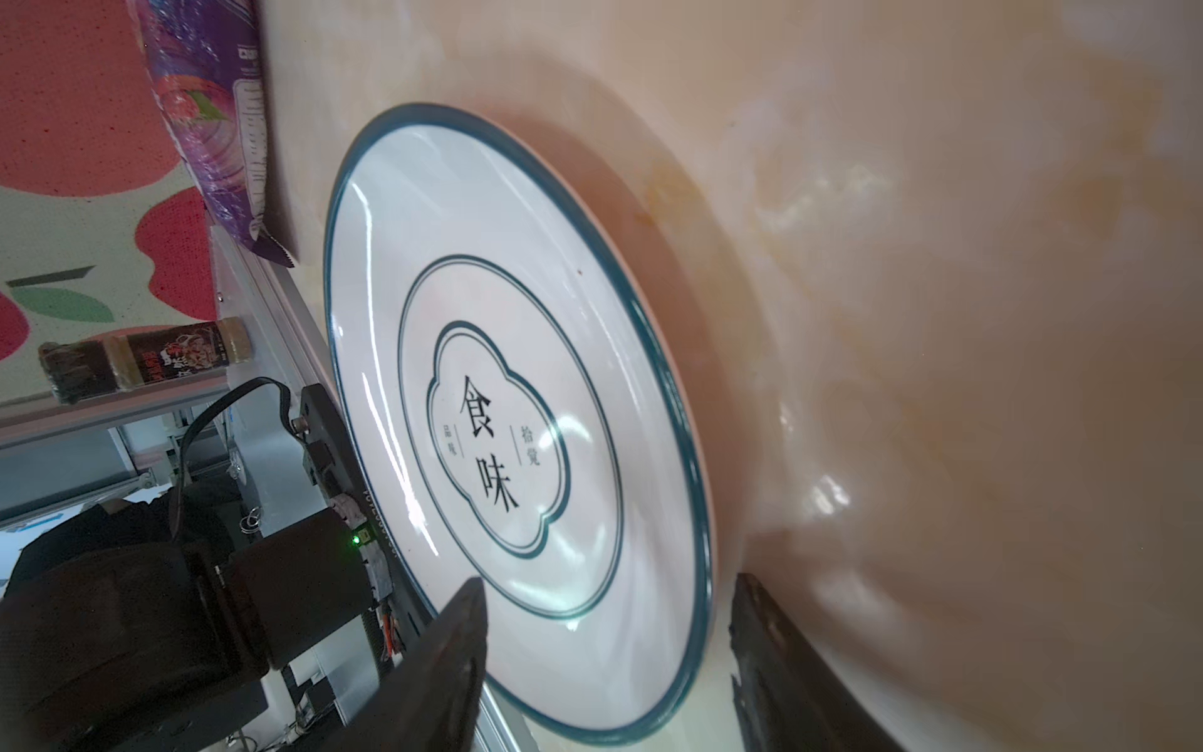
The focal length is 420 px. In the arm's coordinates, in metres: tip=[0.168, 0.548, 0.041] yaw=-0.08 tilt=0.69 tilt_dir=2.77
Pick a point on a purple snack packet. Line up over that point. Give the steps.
Purple snack packet: at (198, 37)
Going straight down, the gripper lands at: (637, 571)
Error right in the picture ≈ -0.220 m
Error up in the picture ≈ 0.150 m
Picture right, in the arm's axes = (cos(yaw), sin(yaw)) = (cos(-0.08), sin(-0.08)) = (0.997, -0.080)
Picture up, in the arm's axes = (-sin(yaw), cos(yaw)) = (0.080, 0.997)
Move = error right · picture right + error up · picture up = -0.220 · (0.997, -0.080) + 0.150 · (0.080, 0.997) = (-0.207, 0.167) m
Goal = tip + move = (0.168, 0.548) + (-0.207, 0.167) = (-0.039, 0.715) m
Length of the move = √((-0.207)² + 0.167²) = 0.266 m
Lined up before moving (within 0.02 m)? 0.266 ≥ 0.02, so no
